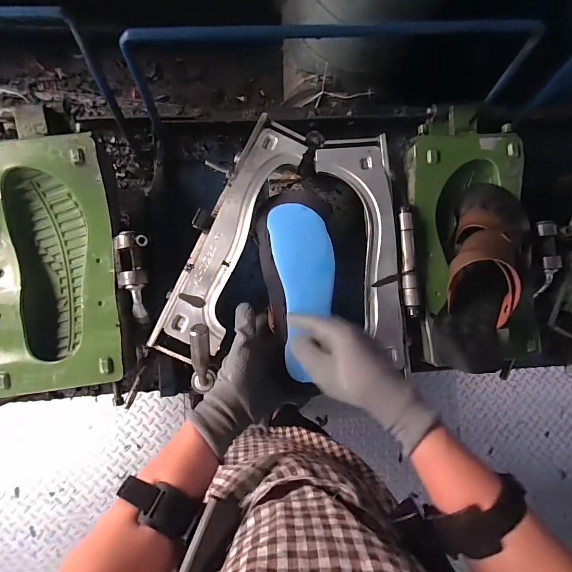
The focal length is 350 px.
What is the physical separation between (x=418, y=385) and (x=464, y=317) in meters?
1.013

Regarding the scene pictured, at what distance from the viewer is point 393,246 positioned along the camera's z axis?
1.639 ft

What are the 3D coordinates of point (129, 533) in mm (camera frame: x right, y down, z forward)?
(-138, 218, 309)

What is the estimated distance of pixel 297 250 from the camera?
47.3cm

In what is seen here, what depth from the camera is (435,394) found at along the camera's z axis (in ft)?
4.524

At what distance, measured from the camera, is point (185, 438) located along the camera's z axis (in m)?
0.372

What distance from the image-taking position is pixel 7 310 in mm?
469

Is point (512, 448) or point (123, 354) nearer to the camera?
point (123, 354)

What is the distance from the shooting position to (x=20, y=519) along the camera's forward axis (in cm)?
122.3

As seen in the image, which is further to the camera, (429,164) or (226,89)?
(226,89)

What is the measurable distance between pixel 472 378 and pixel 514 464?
1.188 feet

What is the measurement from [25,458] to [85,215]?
1.209 meters

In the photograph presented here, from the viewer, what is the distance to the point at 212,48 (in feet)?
4.383

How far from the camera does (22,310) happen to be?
47.4cm

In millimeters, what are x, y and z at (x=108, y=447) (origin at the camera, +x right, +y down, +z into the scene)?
(-643, 586, 1273)

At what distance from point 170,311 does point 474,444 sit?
1361mm

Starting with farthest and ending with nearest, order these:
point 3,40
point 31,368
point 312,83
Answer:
point 3,40 > point 312,83 > point 31,368

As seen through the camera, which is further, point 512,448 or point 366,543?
point 512,448

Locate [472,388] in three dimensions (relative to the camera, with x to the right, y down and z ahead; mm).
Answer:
(746, 410, 1402)

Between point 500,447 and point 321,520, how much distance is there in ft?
4.656

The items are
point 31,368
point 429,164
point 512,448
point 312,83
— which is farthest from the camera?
point 512,448

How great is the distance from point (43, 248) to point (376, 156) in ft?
1.657

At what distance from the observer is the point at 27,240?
19.57 inches
